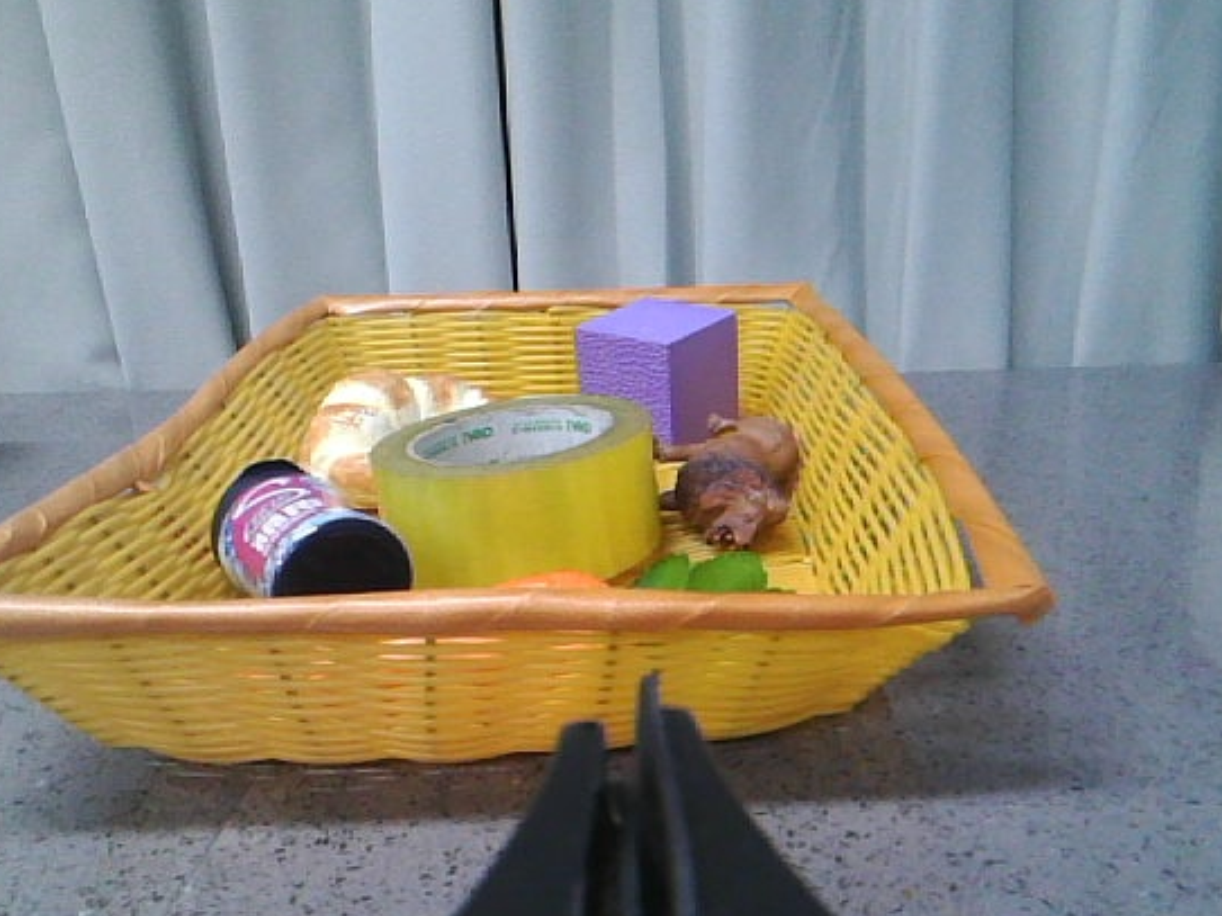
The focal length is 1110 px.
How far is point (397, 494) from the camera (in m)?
0.400
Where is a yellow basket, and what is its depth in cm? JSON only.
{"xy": [462, 662], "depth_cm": 27.3}
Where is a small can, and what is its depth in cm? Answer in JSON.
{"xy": [298, 536], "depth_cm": 34.8}
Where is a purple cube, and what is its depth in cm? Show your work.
Location: (660, 363)
Edge pixels: (579, 370), (739, 370)
Size in the image = 739 - 579 = 160 px
Actual size: about 8.1 cm
Depth = focal length * actual size / size in the image = 1110 * 8.1 / 160 = 56.2 cm
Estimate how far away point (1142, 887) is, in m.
0.260
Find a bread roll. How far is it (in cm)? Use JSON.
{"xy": [374, 415], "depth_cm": 49.8}
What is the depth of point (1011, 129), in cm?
70.5
